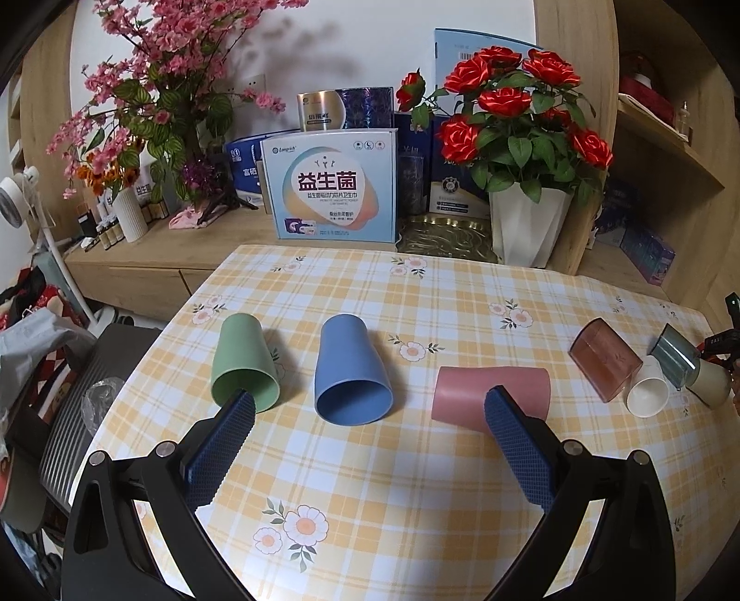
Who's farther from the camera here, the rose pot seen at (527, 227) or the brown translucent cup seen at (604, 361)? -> the rose pot
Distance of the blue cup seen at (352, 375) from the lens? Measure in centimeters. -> 22.8 centimeters
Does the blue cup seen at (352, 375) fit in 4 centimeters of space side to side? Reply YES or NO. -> NO
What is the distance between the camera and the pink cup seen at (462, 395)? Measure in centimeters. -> 23.0 centimeters
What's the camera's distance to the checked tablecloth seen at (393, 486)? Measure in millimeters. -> 216 millimeters
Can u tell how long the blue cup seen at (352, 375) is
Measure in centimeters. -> 11.8 centimeters
